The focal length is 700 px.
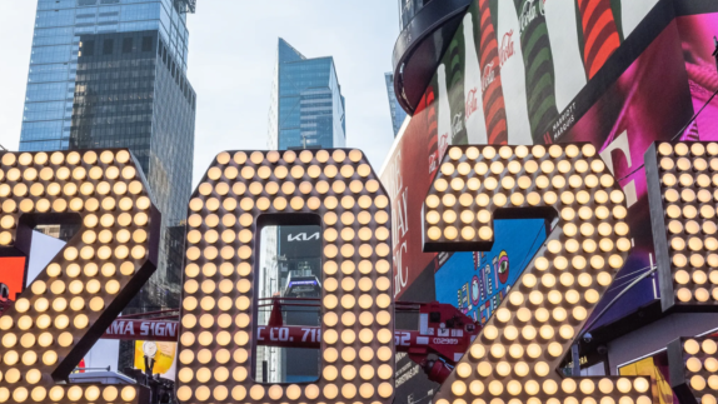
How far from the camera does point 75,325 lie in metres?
5.48

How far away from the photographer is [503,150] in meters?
6.01

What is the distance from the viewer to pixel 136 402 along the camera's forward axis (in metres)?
5.28

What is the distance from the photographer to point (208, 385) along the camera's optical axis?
5.30 metres

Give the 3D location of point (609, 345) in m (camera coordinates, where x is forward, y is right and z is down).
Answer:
(22.26, 8.09, 4.63)

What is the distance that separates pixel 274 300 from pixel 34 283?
13.2m

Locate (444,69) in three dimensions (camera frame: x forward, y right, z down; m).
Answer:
(38.75, 4.79, -7.40)

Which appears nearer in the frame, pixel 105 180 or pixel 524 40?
pixel 105 180

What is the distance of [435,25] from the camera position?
3650 cm

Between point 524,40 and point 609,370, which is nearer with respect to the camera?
point 609,370

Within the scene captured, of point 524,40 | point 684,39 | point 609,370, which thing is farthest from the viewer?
point 524,40

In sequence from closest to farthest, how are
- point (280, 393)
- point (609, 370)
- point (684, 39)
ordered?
point (280, 393) < point (684, 39) < point (609, 370)

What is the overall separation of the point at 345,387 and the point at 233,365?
0.86 m

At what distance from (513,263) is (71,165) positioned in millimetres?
21904

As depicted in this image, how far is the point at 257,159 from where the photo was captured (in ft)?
19.7

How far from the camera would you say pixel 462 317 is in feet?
59.6

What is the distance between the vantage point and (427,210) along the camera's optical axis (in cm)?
580

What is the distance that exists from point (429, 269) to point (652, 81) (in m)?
23.8

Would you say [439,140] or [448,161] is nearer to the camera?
[448,161]

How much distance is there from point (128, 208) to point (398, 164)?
144 feet

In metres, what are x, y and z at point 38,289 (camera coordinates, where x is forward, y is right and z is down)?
(5.59, -2.48, 0.68)

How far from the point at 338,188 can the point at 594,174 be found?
220 centimetres

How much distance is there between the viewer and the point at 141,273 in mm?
5602
